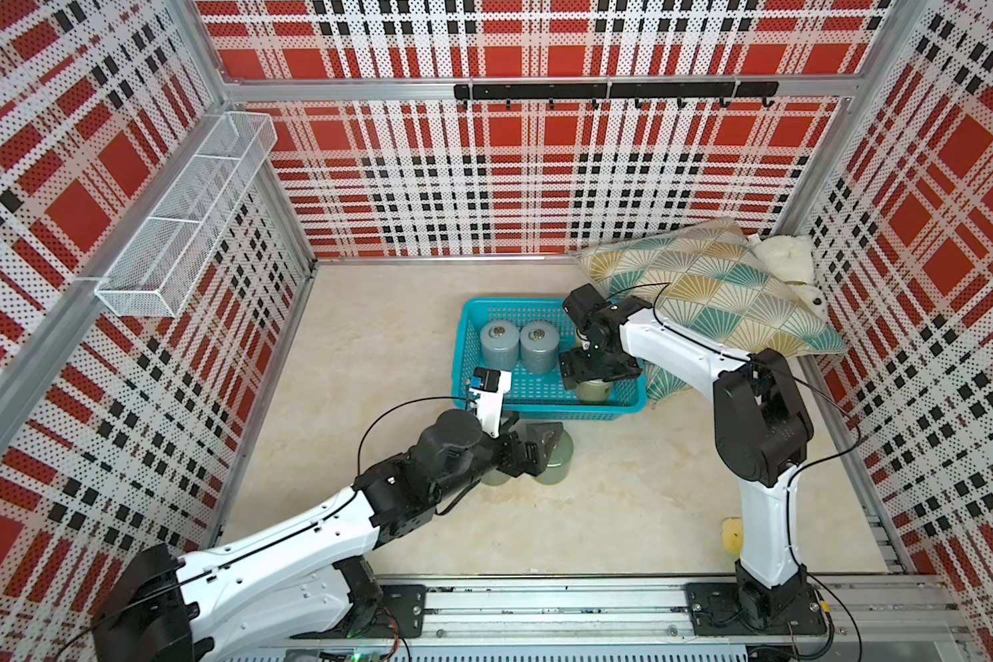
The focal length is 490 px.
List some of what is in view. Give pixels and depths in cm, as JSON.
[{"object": "white wire mesh shelf", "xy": [154, 276], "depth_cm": 69.5}, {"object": "aluminium base rail", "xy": [398, 626], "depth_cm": 73.5}]
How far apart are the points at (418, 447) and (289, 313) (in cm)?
78.2
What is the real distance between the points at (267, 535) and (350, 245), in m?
0.893
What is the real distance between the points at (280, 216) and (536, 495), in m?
0.836
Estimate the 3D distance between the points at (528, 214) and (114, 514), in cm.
94.1
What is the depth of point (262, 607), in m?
0.537
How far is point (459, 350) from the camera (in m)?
0.951
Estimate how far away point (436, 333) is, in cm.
111.3
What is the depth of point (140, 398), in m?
0.732
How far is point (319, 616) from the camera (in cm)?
59.4
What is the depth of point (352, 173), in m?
1.090
